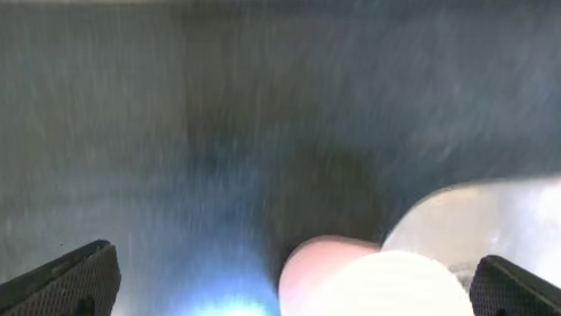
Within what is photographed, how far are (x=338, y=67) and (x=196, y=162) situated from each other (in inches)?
4.33

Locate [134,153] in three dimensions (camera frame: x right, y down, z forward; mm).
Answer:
(-82, -3, 210)

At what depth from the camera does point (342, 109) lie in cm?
24.3

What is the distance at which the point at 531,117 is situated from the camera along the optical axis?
28.0 centimetres

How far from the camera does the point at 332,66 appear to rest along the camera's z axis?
0.24 metres

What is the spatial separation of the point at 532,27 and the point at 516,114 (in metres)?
0.07

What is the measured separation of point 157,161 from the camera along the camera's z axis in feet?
0.70

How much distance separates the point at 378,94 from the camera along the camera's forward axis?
0.821ft

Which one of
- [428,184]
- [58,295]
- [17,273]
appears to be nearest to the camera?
[58,295]

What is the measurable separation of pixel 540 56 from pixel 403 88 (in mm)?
123

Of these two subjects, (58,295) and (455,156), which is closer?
(58,295)

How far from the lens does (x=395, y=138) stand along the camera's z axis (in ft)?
0.82

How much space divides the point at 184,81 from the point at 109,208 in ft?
0.27

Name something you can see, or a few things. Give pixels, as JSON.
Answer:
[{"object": "pink cup", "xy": [366, 301]}]

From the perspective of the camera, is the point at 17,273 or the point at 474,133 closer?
the point at 17,273

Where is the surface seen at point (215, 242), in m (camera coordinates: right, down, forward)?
(-0.038, 0.049, 0.218)

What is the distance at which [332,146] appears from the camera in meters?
0.24

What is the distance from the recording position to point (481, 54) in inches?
10.68
